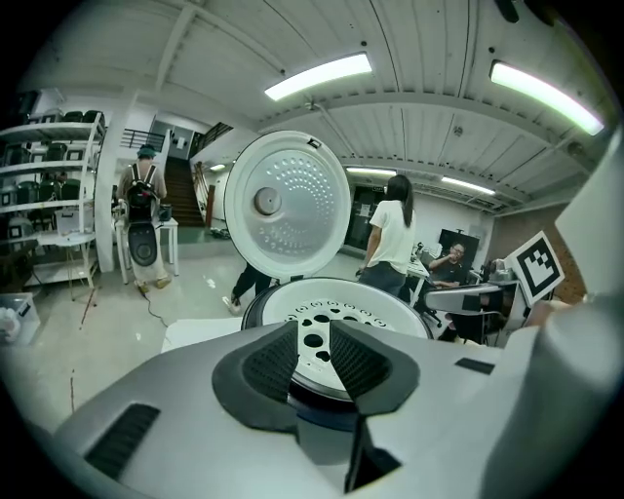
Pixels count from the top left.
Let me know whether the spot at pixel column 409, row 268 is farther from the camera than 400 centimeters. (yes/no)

No.

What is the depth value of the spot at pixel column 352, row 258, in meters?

Approx. 4.721 meters.

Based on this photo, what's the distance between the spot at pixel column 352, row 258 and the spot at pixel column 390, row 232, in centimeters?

Approx. 382.4 centimeters.

